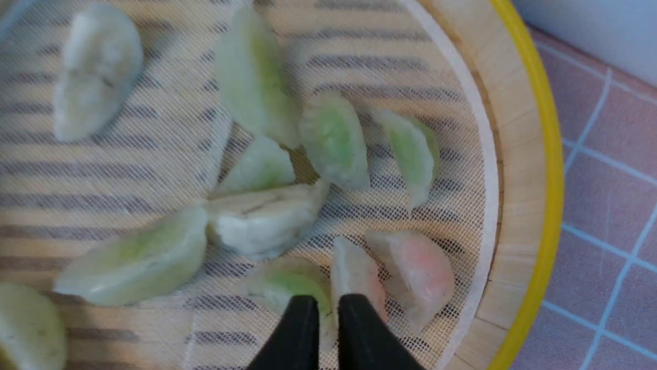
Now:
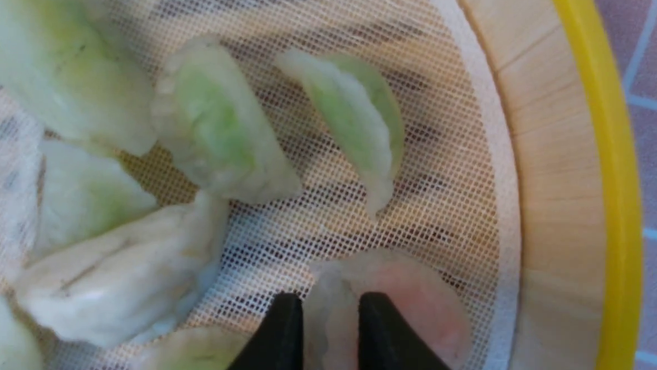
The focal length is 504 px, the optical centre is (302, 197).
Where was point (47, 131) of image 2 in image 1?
[236, 123]
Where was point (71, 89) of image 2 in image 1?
[262, 105]
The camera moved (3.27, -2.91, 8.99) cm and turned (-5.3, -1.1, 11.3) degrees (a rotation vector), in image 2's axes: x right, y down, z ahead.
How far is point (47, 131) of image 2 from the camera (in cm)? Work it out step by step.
Match in image 1: (236, 123)
Lens distortion: small
With the camera's turn undone = (236, 123) rotated by (5.3, 1.1, -11.3) degrees = (227, 89)
Parallax in x = 227 - 47 = 180 px
Pixels from centre = 227 - 302 = -75 px
Depth = (focal length · move right - pixels from centre · move ahead) / parallax = (504 · 3.27 - (-75) · 8.99) / 180 = (1648.08 - (-674.25)) / 180 = 2322.33 / 180 = 12.9 cm
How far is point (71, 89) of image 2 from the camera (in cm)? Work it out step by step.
Match in image 1: (262, 105)
Lens distortion: small
With the camera's turn undone = (262, 105) rotated by (5.3, 1.1, -11.3) degrees = (249, 65)
Parallax in x = 249 - 71 = 178 px
Pixels from centre = 249 - 302 = -53 px
Depth = (focal length · move right - pixels from centre · move ahead) / parallax = (504 · 3.27 - (-53) · 8.99) / 178 = (1648.08 - (-476.47)) / 178 = 2124.55 / 178 = 11.9 cm
